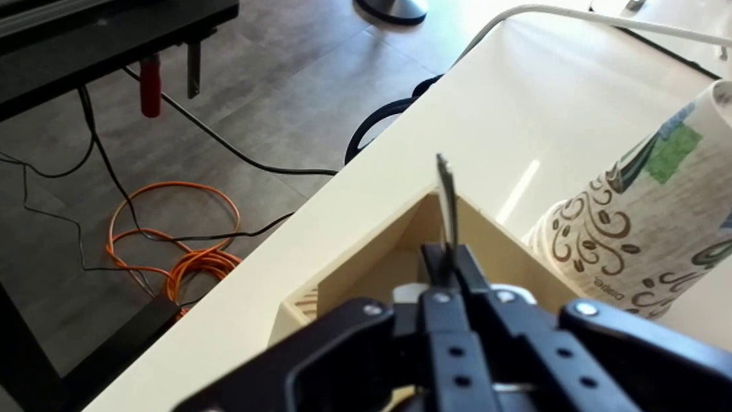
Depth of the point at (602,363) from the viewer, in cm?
11.4
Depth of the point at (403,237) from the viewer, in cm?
30.8
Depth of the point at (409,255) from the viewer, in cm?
31.7
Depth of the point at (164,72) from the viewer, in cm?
156.1
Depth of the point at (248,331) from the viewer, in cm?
26.1
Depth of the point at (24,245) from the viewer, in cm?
110.3
